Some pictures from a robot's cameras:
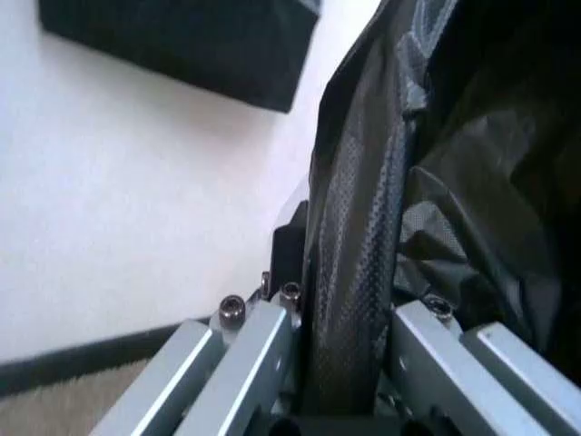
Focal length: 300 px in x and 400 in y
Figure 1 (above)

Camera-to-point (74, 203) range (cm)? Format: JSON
{"value_cm": 37.5}
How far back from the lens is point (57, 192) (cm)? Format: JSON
{"value_cm": 35.8}
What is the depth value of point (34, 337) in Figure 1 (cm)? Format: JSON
{"value_cm": 42.0}
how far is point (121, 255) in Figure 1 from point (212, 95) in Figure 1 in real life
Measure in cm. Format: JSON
{"value_cm": 22.9}
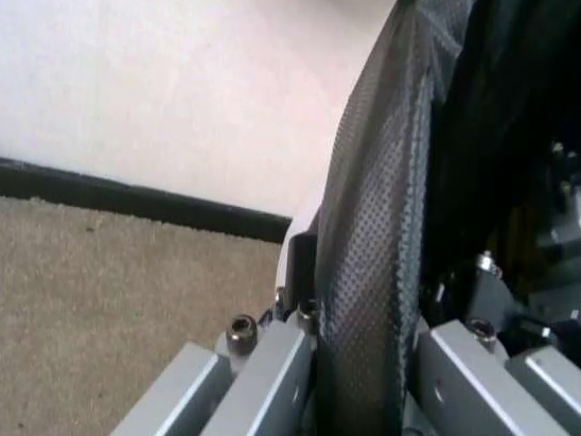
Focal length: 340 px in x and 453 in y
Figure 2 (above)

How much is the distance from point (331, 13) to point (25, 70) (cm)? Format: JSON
{"value_cm": 36.7}
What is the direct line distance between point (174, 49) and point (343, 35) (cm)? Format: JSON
{"value_cm": 21.5}
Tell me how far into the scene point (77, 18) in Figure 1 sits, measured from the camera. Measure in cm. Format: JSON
{"value_cm": 28.4}
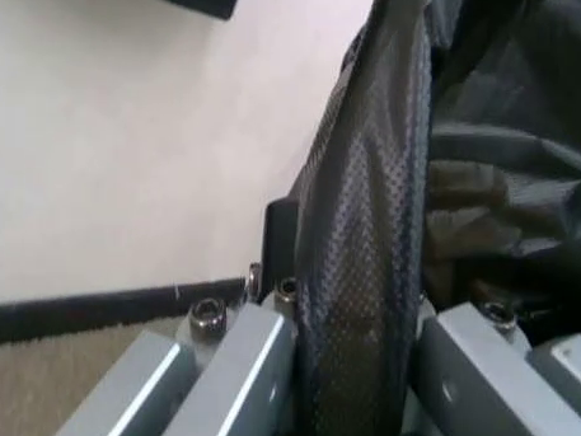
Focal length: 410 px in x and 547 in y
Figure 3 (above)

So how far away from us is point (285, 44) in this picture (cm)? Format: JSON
{"value_cm": 54.8}
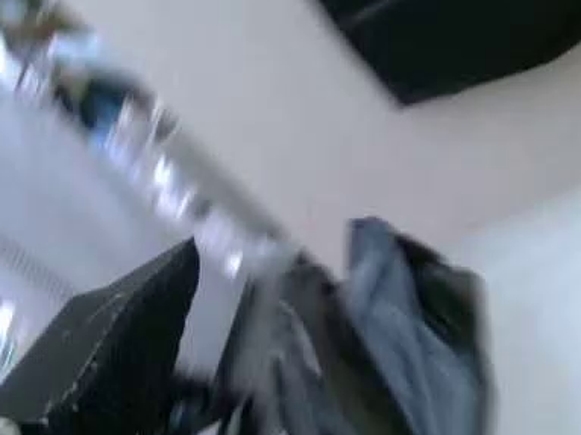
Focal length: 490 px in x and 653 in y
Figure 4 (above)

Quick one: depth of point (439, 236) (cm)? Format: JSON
{"value_cm": 83.1}
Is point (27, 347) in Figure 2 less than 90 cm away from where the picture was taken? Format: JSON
{"value": true}
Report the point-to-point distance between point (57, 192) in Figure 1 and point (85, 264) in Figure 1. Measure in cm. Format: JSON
{"value_cm": 9.5}
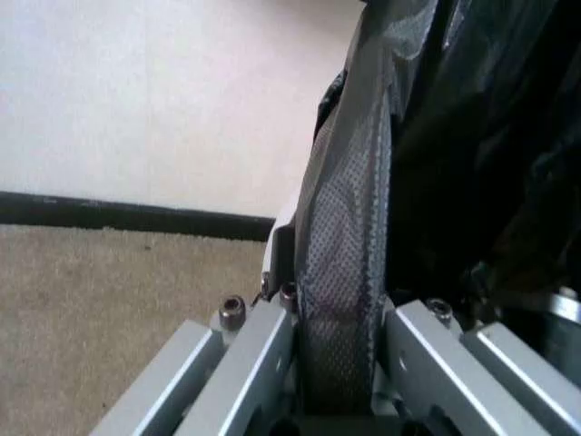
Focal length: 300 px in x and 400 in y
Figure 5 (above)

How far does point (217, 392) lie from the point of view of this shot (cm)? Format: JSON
{"value_cm": 6.3}
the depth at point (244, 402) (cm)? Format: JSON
{"value_cm": 6.2}
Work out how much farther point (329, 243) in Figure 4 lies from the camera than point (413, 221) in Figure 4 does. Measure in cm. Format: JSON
{"value_cm": 16.2}
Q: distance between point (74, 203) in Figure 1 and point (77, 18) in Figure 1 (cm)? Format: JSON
{"value_cm": 17.4}
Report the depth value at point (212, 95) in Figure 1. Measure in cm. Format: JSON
{"value_cm": 41.8}
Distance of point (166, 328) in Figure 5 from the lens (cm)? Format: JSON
{"value_cm": 49.1}
